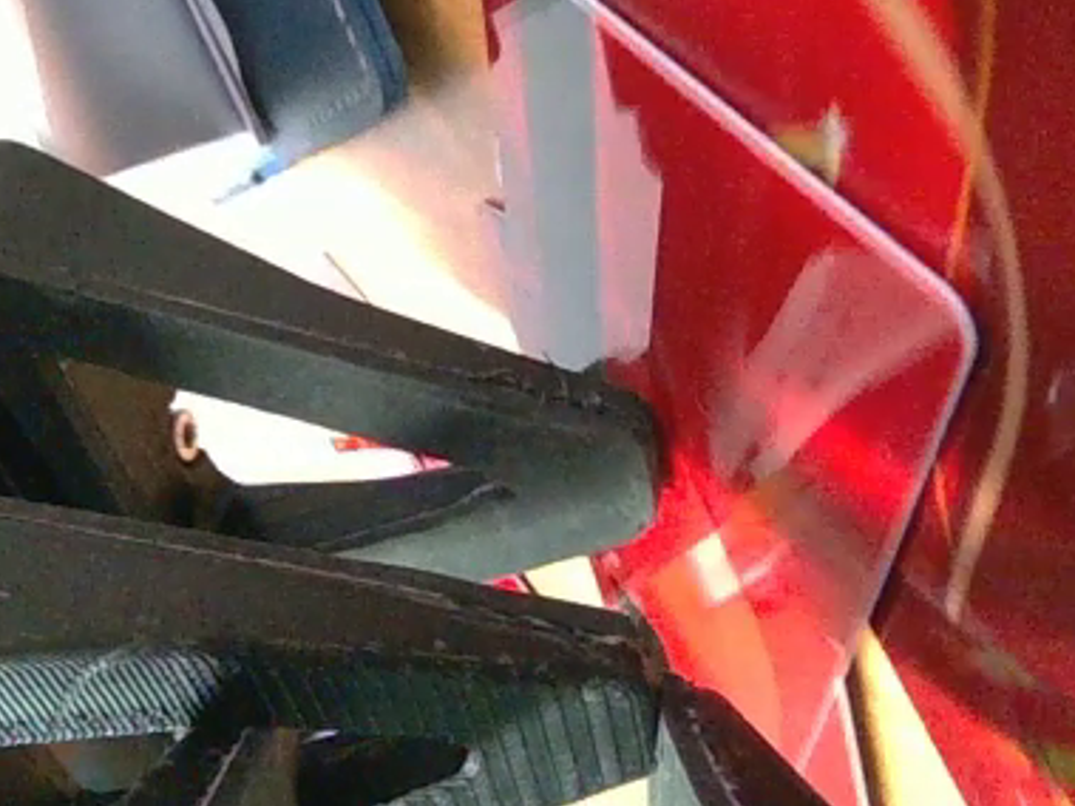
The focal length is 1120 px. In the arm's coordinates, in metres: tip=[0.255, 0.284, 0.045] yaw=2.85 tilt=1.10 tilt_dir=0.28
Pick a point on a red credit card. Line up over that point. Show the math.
Red credit card: pixel (795, 350)
Where the gripper would land: (469, 745)
Gap right in the image ≈ -0.005 m (as if seen from straight overhead; perspective puts the point's pixel right of the landing spot)
Gap up in the image ≈ 0.029 m
Image right, in the arm's axes = (cos(yaw), sin(yaw)) = (cos(2.85), sin(2.85)) = (-0.958, 0.287)
Image up, in the arm's axes = (-sin(yaw), cos(yaw)) = (-0.287, -0.958)
Move = gap right × image right + gap up × image up = -0.005 × (-0.958, 0.287) + 0.029 × (-0.287, -0.958) = (-0.004, -0.029) m
Goal = tip + move = (0.255, 0.284) + (-0.004, -0.029) = (0.251, 0.255) m
Length of the move = √((-0.004)² + (-0.029)²) = 0.029 m
Lined up to begin with (within 0.02 m)? 0.029 ≥ 0.02, so no
